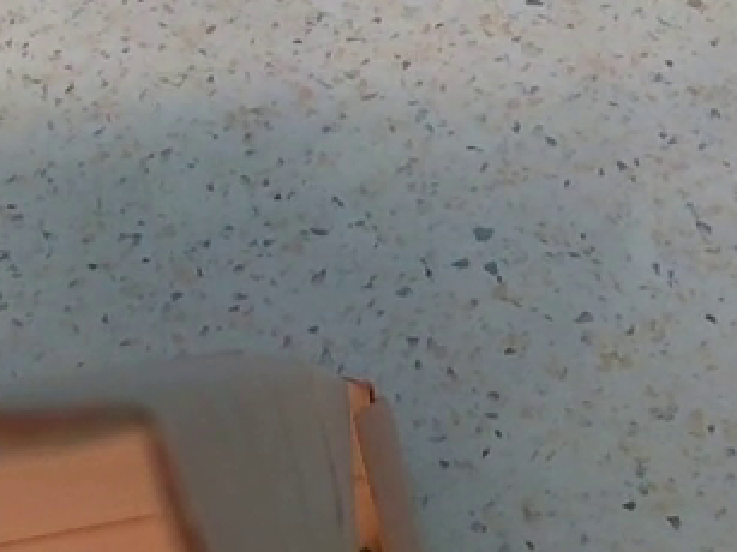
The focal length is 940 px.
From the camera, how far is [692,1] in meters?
0.240

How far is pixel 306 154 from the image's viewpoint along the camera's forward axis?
0.231m

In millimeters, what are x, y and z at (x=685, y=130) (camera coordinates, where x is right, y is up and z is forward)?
(74, 34, 223)

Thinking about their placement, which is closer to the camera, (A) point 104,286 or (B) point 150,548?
(B) point 150,548

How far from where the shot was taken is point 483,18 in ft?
0.802

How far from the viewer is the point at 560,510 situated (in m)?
0.186

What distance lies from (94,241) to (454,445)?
0.100m

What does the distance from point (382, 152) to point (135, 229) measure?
63 millimetres

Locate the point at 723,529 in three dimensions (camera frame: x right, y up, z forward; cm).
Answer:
(6.7, -4.8, 18.2)

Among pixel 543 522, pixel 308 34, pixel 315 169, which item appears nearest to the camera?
pixel 543 522

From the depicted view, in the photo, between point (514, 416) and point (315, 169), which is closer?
point (514, 416)

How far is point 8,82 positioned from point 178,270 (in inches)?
3.22

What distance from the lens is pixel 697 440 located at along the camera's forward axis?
0.623 feet

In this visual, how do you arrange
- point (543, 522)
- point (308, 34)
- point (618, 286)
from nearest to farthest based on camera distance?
point (543, 522)
point (618, 286)
point (308, 34)

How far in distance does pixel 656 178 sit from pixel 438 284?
5.6 cm

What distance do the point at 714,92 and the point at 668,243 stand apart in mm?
43

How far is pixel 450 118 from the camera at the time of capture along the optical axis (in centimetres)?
23.1

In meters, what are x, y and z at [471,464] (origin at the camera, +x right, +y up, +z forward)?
(0.021, -0.038, 0.192)

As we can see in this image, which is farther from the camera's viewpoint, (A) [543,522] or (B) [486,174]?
(B) [486,174]

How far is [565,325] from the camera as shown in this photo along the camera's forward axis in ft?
0.669

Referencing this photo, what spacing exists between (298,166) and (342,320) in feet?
0.141

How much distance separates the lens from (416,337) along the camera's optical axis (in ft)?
0.675

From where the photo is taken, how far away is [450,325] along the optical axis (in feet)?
0.678
